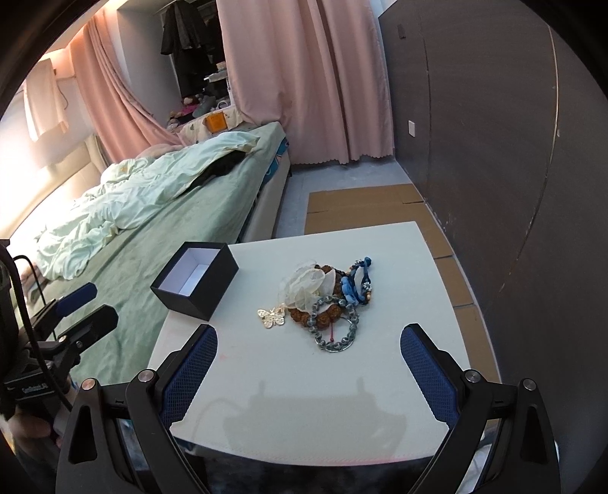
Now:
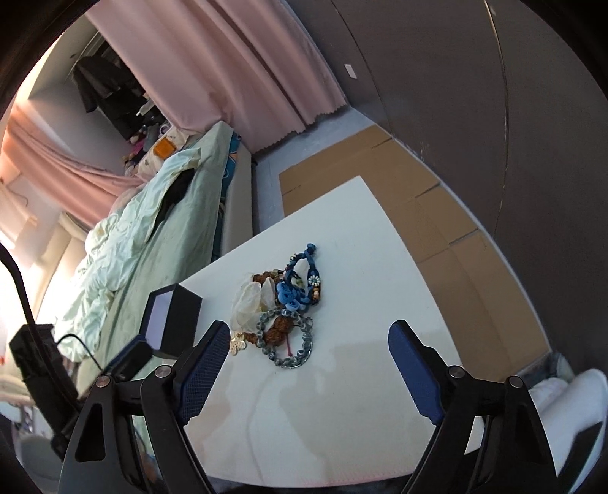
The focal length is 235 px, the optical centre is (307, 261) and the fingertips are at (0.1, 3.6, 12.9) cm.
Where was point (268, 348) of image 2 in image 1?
[315, 328]
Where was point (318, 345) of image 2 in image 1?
[359, 339]
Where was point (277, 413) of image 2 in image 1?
[309, 388]
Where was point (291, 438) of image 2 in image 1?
[316, 415]
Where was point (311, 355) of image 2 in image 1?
[352, 345]
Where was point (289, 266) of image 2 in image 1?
[354, 267]
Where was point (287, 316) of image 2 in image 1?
[343, 306]
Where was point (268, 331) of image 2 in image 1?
[321, 313]
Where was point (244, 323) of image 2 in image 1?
[299, 300]
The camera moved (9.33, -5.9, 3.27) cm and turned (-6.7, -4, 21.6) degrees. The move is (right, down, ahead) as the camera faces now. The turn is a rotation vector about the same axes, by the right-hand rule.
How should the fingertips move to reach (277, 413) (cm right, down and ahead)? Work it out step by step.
In image 1: (309, 388)
Lens distortion: too large to triangulate
Depth ≈ 21.0 cm
Right of the camera ≈ -3.2 cm
Down from the camera ≈ 16.1 cm
From the fingertips = (right, down, depth) - fingertips = (-3.2, 16.1, 21.0) - (0.1, 3.6, 12.9) = (-3.3, 12.5, 8.1) cm
Between the fingers? no
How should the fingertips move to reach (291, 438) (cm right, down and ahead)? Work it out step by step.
In image 1: (316, 415)
Lens distortion: too large to triangulate
Depth ≈ 18.7 cm
Right of the camera ≈ -1.6 cm
Down from the camera ≈ 17.8 cm
From the fingertips = (right, down, depth) - fingertips = (-1.6, 17.8, 18.7) - (0.1, 3.6, 12.9) = (-1.7, 14.2, 5.8) cm
Between the fingers? no
